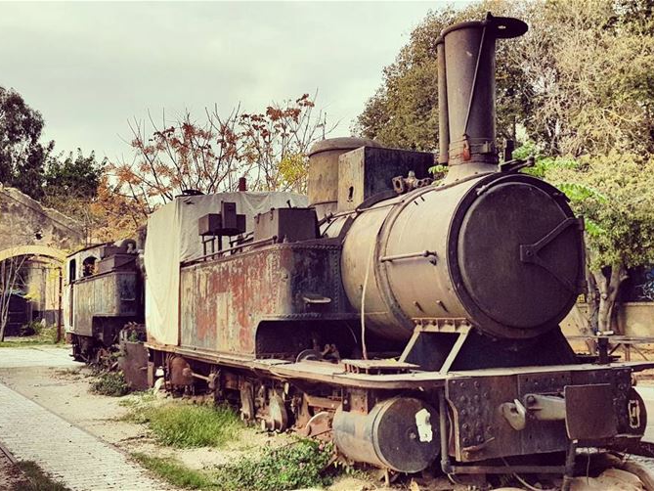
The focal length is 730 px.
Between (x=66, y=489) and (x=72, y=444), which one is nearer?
(x=66, y=489)

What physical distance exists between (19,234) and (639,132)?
23.6 meters

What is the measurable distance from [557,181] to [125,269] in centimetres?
910

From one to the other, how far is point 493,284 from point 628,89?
631 inches

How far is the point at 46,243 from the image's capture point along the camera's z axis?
30.3m

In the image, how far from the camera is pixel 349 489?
18.0 feet

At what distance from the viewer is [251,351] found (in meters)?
6.96

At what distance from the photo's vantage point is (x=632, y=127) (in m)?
19.4

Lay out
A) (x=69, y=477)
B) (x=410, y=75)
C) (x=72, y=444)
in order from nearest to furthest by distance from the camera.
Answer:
(x=69, y=477) → (x=72, y=444) → (x=410, y=75)

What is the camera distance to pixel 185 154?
2290 centimetres

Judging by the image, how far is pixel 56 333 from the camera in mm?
29672

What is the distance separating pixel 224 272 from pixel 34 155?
1583 inches

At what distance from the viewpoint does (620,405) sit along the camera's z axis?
5239mm

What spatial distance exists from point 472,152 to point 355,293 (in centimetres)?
161

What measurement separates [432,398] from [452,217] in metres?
1.28

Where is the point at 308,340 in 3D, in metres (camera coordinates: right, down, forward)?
(-0.18, 0.92, 7.04)

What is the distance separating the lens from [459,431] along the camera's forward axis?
4.75 meters

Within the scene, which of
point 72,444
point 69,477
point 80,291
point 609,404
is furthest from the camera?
point 80,291

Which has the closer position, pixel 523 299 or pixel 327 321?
pixel 523 299

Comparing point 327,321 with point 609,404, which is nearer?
point 609,404

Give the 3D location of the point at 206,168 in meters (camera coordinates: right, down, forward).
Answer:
(-3.81, -2.43, 22.95)

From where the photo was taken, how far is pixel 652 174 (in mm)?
16757

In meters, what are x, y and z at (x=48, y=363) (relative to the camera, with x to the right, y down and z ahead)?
(-7.41, 3.13, 19.18)
